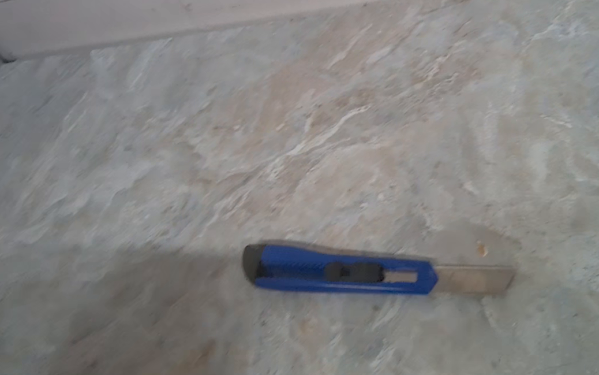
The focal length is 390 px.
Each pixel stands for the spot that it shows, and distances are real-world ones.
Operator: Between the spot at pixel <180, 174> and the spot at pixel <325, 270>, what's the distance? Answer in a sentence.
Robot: The spot at pixel <180, 174> and the spot at pixel <325, 270> are 21.4cm apart.
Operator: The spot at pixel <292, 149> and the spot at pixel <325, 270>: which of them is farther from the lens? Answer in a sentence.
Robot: Between the spot at pixel <292, 149> and the spot at pixel <325, 270>, the more distant from the lens is the spot at pixel <292, 149>.
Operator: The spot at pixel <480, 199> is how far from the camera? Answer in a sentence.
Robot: The z-distance from the camera to the spot at pixel <480, 199> is 28.4cm.
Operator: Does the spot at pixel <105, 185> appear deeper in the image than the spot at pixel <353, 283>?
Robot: Yes.
